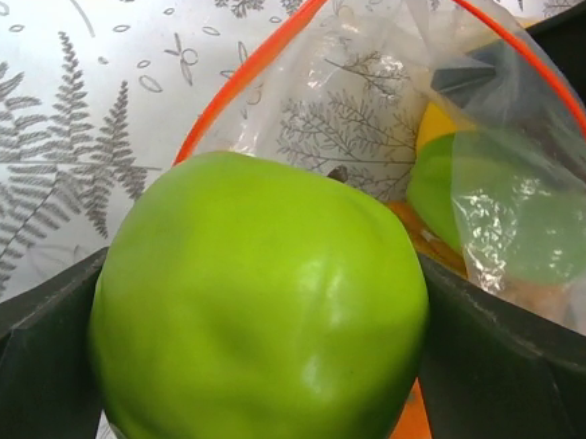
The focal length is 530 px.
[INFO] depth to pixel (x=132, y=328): 3.8 inches
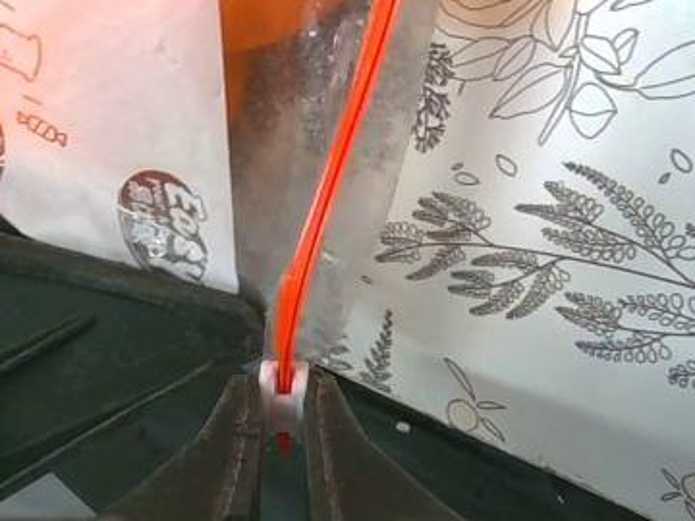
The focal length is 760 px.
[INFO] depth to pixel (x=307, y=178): 7.1 inches
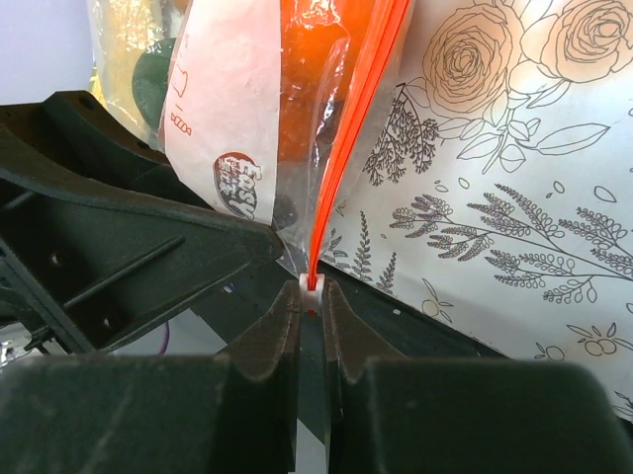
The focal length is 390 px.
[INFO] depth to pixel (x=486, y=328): 6.2 inches
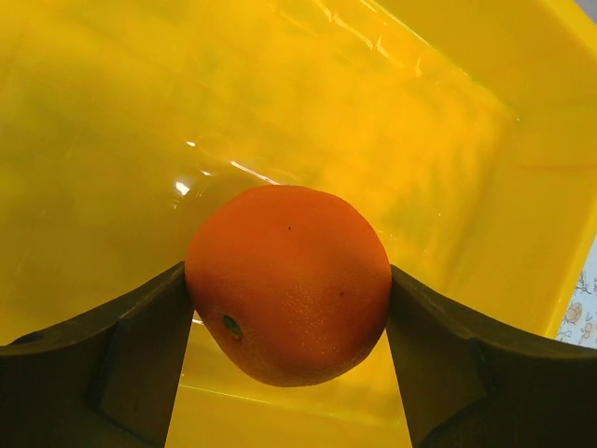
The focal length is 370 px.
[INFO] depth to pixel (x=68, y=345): 2.6 inches
